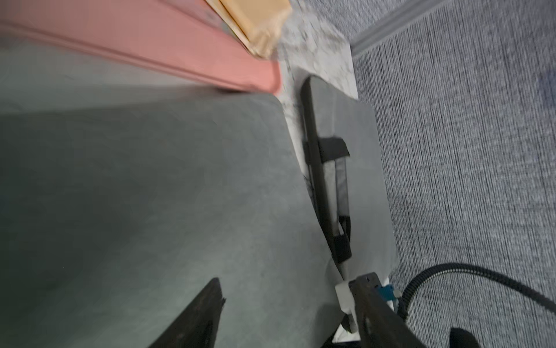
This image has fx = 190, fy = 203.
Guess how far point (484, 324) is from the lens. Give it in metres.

0.451 metres

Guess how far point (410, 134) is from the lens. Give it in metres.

0.535 metres

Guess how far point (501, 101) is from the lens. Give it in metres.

0.415 metres

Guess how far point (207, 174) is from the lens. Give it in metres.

0.161 metres

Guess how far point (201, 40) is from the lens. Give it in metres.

0.206 metres

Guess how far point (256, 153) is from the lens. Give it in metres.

0.196 metres

